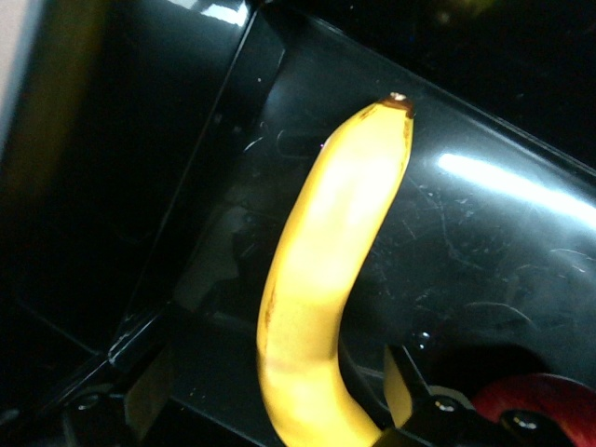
Operator: As the camera sees it, on which side, left or right, is the apple at (540, 403) free to be touched without a sideways swipe also catching the banana at (326, 280)?
Robot: Right.
Operator: Would the left arm have the shorter reach to the apple at (540, 403), if arms stood at the photo's left and right edges?
Robot: No.
